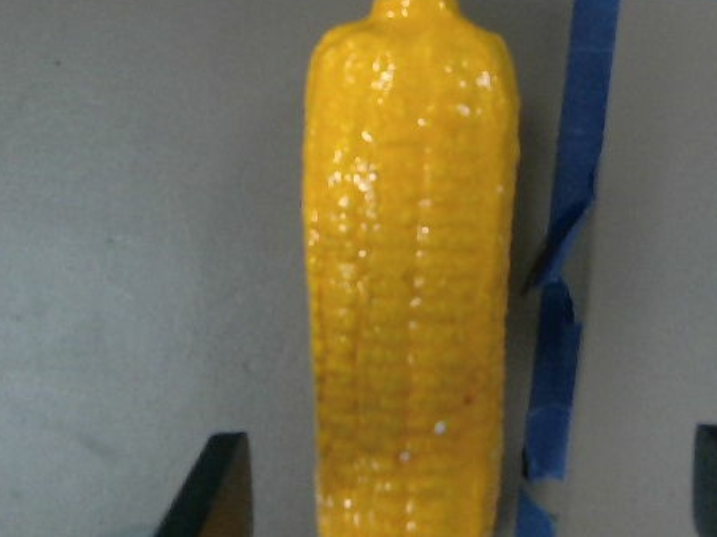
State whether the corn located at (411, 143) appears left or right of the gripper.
left
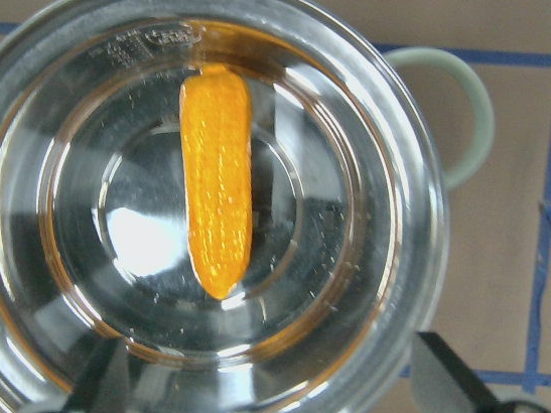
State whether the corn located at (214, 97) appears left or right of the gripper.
left
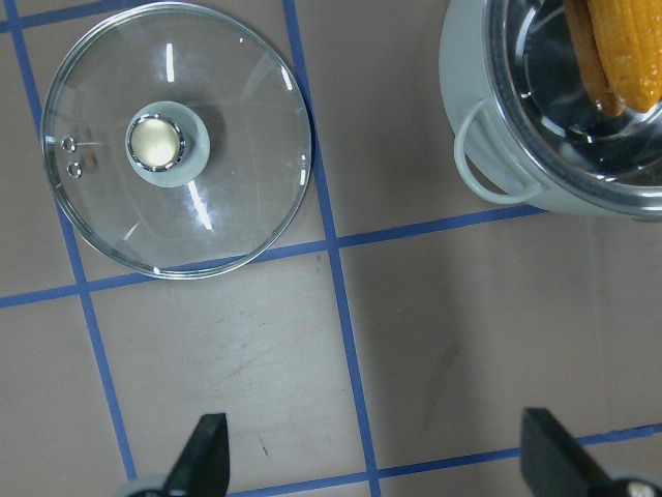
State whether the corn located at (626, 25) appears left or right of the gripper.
right
